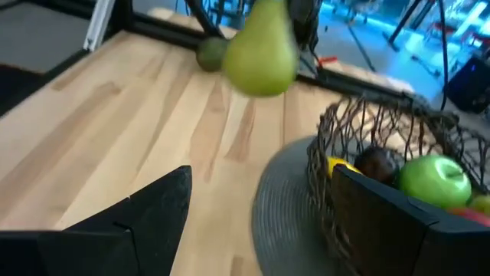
sideways + vertical offset from gripper axis to the fruit at column 211, row 48
Report lengths in millimeters. Move the gripper 73mm left and 45mm up.
In the wrist-mounted camera's frame, is an up or a down shift needed to point at the green apple at column 434, row 181? Move down in the image.
distance from fingertips to the pear at column 259, row 65, in millimeters? About 141mm from the pear at column 259, row 65.
Does the green apple at column 434, row 181 lie on the left-hand or right-hand side of the gripper? Looks like right.
Approach-axis distance from fingertips to the fruit at column 211, row 48, please. Report lengths in millimeters. It's 410mm.
distance from camera to the green apple at column 434, row 181, in millimeters? 309mm or so.
